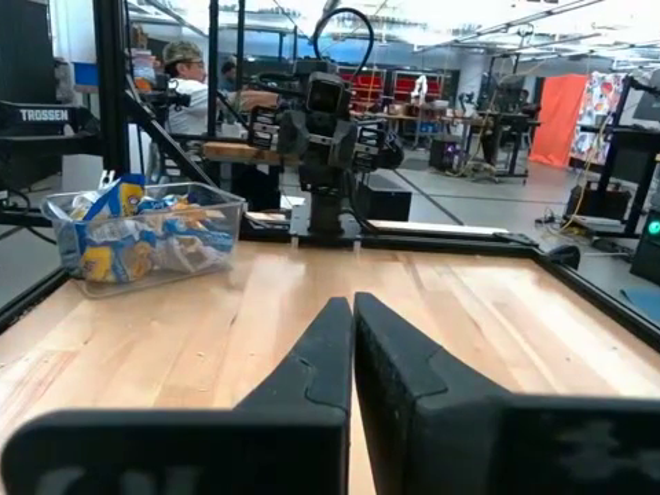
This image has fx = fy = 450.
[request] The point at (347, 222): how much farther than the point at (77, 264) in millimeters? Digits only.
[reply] 327
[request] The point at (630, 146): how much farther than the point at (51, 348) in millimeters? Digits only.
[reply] 2279
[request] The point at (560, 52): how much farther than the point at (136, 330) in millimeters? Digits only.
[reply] 4333
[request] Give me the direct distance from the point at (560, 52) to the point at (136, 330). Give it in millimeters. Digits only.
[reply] 5467
